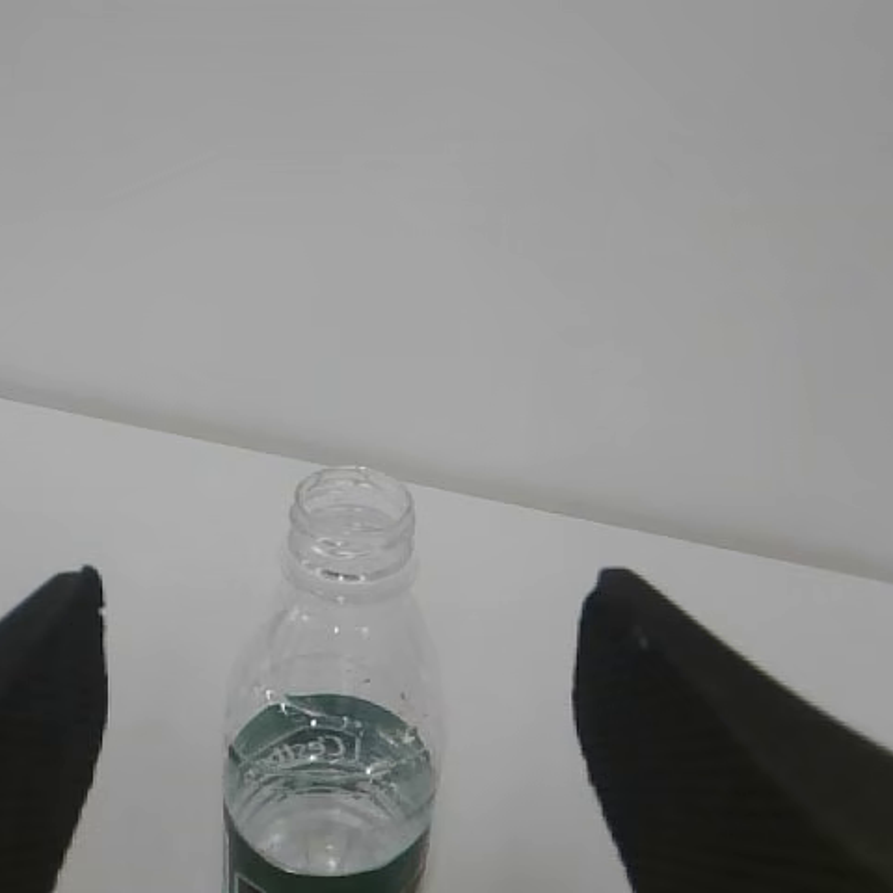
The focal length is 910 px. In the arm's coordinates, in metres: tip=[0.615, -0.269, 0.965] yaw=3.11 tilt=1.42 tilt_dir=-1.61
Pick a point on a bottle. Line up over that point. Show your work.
Bottle: pixel (337, 728)
Going straight down, the gripper lands: below the picture
Offset right in the picture ≈ 0.010 m
Offset up in the picture ≈ 0.064 m
Picture right, in the arm's axes = (cos(yaw), sin(yaw)) = (cos(3.11), sin(3.11)) = (-1.000, 0.032)
Picture up, in the arm's axes = (-sin(yaw), cos(yaw)) = (-0.032, -1.000)
Move = offset right × picture right + offset up × picture up = 0.010 × (-1.000, 0.032) + 0.064 × (-0.032, -1.000) = (-0.012, -0.064) m
Goal = tip + move = (0.615, -0.269) + (-0.012, -0.064) = (0.603, -0.333) m
Distance to move = √((-0.012)² + (-0.064)²) = 0.065 m
Lined up to begin with (within 0.02 m)? 0.065 ≥ 0.02, so no
